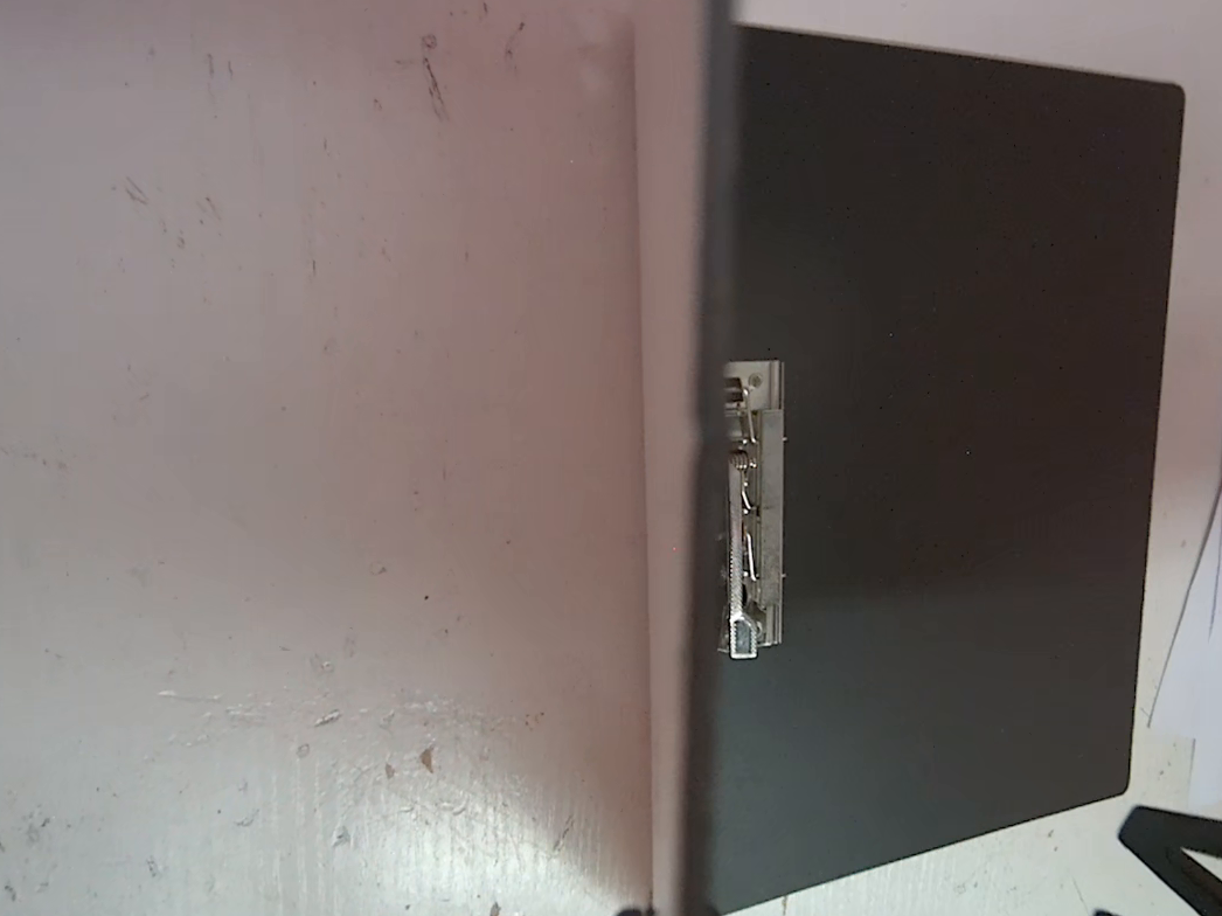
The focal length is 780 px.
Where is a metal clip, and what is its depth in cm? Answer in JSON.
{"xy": [751, 375], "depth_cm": 28.2}
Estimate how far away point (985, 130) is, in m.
0.304
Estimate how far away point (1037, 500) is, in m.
0.341
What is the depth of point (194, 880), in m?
0.241
